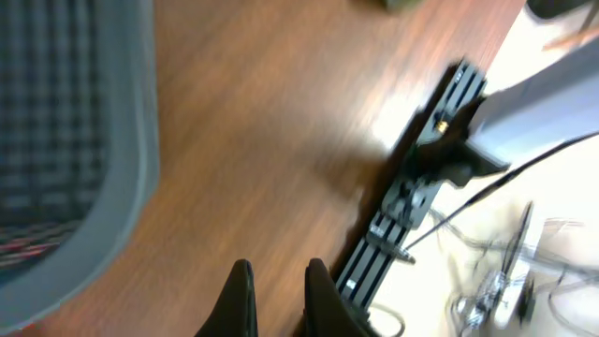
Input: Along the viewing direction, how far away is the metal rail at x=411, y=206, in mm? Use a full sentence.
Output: From the viewpoint of this photo, the metal rail at x=411, y=206 is 437 mm away.
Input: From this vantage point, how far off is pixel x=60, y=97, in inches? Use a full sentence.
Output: Measured from the camera, pixel x=60, y=97 is 13.8 in away.
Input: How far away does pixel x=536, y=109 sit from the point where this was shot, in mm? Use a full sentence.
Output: Pixel x=536, y=109 appears at a camera distance of 240 mm.
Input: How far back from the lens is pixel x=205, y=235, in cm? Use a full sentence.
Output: The camera sees pixel x=205, y=235 at a depth of 39.4 cm.
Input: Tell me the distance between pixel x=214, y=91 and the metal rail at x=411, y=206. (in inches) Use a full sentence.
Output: Going straight from pixel x=214, y=91 to the metal rail at x=411, y=206 covers 12.6 in.
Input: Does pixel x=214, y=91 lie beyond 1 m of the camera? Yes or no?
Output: No
